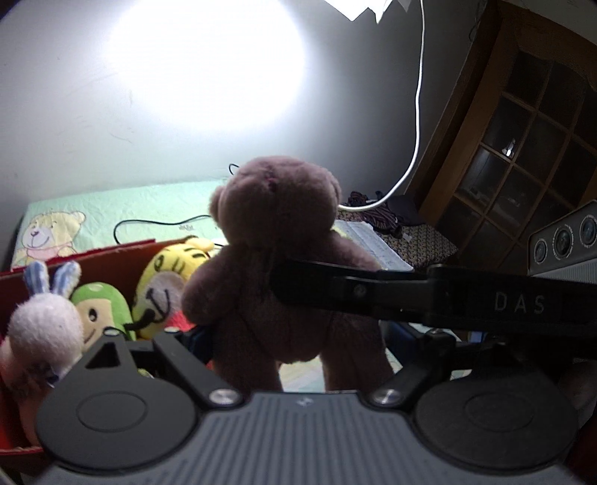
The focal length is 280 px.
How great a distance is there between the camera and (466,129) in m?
1.254

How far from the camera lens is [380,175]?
124.8 centimetres

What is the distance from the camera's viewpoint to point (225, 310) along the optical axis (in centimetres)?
11.8

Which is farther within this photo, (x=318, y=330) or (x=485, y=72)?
(x=485, y=72)

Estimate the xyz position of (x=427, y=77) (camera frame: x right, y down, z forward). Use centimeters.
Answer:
(53.4, -76.3, 98.5)

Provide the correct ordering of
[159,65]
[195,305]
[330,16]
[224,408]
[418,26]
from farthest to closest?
[418,26] → [330,16] → [159,65] → [195,305] → [224,408]

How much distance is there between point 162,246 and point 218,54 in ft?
1.619

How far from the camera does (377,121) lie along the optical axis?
99.6 cm

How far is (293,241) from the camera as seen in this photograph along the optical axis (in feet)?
0.413

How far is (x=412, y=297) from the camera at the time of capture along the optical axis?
8.1cm

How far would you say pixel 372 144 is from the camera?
3.513 feet

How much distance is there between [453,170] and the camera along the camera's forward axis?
4.518ft

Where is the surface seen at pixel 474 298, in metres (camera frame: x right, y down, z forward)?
(0.048, 0.014, 0.069)

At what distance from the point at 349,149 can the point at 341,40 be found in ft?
1.411

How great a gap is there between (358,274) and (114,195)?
25.01 inches

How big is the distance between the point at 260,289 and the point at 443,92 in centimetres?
147.6

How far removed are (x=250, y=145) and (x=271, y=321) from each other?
704mm

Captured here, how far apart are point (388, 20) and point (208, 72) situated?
64.4 cm

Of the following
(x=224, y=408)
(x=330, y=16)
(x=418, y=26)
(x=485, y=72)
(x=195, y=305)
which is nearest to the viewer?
(x=224, y=408)

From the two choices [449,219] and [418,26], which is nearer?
[418,26]

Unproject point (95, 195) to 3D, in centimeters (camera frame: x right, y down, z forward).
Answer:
(-48.5, -12.1, 49.0)

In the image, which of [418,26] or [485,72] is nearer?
[418,26]

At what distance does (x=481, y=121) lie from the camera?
1.180m
